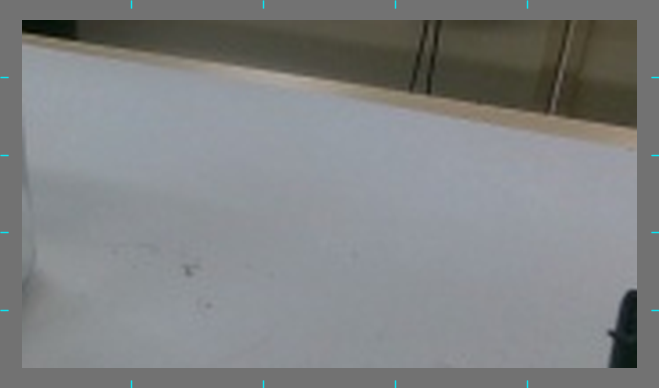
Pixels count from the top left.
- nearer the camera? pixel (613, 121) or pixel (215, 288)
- Pixel (215, 288), by the look of it.
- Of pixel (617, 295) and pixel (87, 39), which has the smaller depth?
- Pixel (617, 295).
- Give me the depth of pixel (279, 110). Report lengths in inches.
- It's 17.7 inches away.
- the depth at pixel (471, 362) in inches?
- Approximately 9.5 inches.
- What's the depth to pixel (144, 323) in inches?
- Roughly 9.6 inches.
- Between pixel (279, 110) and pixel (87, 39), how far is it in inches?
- roughly 57.6 inches
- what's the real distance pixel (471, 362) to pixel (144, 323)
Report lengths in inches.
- My estimate is 4.0 inches.
